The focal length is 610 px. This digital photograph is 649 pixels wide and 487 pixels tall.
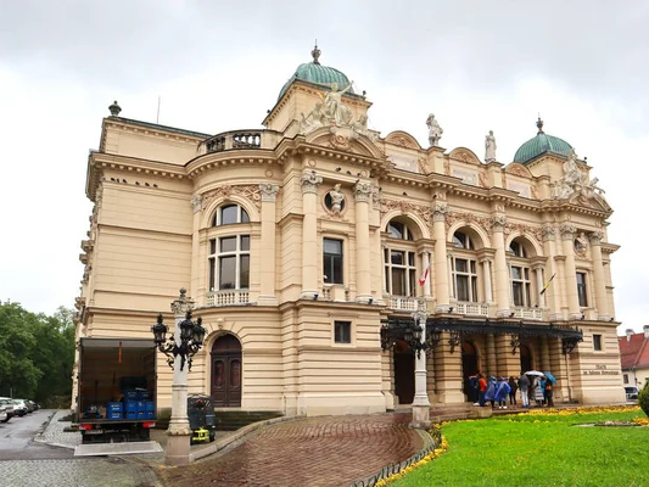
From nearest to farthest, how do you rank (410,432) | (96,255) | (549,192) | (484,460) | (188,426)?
(484,460) → (188,426) → (410,432) → (96,255) → (549,192)

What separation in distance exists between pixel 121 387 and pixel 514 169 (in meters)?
27.0

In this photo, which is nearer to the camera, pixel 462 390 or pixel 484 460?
pixel 484 460

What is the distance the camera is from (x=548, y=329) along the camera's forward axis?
3388 cm

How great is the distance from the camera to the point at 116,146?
31573mm

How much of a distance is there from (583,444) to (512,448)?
1.46 metres

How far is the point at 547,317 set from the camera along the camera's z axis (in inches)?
1463

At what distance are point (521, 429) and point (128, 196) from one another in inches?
878

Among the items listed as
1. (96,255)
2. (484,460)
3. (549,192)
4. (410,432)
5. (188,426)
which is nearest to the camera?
(484,460)

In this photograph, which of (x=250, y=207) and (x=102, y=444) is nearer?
(x=102, y=444)

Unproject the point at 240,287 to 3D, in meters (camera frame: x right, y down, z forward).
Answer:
(-4.08, 2.16, 29.52)

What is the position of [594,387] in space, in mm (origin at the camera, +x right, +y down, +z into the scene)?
(16451, 8779, 36631)

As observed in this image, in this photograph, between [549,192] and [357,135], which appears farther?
[549,192]

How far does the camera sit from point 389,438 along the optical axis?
58.3 ft

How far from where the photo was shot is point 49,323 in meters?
78.2

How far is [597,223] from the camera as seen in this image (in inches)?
1583

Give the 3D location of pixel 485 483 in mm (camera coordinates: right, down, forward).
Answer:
(2446, 3658, 9183)

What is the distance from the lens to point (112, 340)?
22763 mm

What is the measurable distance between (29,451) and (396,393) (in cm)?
1854

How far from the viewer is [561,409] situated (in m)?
26.6

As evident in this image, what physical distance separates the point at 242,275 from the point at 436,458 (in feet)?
60.7

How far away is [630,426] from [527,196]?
24.8m

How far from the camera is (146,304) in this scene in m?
30.2
